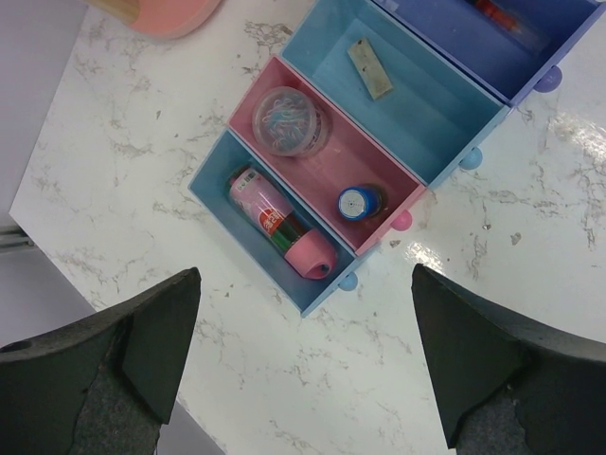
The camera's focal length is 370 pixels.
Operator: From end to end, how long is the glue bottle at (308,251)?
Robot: Probably 133 millimetres.
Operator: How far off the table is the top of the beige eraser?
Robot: Its top is 17 millimetres up.
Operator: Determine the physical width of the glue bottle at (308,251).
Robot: The glue bottle at (308,251): about 37 millimetres.
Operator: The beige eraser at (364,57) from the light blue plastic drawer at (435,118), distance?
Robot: The distance is about 85 millimetres.
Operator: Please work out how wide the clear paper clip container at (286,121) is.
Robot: It measures about 71 millimetres.
